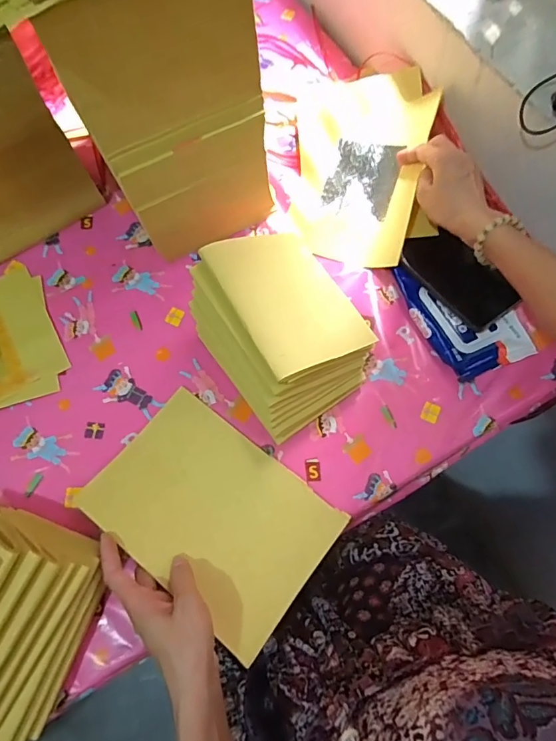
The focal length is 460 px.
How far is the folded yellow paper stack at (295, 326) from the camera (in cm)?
48.5
